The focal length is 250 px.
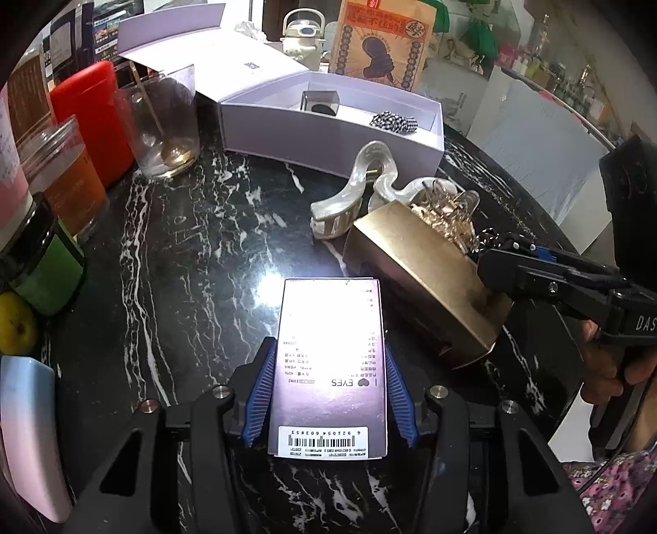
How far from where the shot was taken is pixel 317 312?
0.397ft

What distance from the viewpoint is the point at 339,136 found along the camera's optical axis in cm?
19.3

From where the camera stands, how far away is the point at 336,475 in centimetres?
9.7

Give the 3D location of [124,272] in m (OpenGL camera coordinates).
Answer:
(-0.153, 0.004, -0.144)

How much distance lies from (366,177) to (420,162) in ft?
0.169

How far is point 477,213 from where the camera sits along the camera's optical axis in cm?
22.6

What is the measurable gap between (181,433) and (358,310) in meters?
0.095

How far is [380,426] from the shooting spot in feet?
0.302

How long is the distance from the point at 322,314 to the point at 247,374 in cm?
4.7

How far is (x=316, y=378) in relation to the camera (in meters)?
0.104

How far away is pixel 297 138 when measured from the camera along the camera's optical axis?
208 millimetres

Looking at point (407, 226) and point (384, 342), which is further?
point (407, 226)

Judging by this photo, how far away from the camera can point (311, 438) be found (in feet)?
0.293

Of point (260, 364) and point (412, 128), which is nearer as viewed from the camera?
point (260, 364)

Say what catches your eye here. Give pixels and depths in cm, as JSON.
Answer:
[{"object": "purple carton", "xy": [331, 362], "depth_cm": 10.8}, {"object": "black marble table", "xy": [197, 263], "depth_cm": 15.6}]

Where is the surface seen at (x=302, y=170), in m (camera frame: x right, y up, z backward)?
(-0.025, 0.104, -0.227)

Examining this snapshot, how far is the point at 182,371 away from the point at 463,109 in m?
2.503

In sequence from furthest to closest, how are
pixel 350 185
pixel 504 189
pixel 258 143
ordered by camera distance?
1. pixel 504 189
2. pixel 258 143
3. pixel 350 185
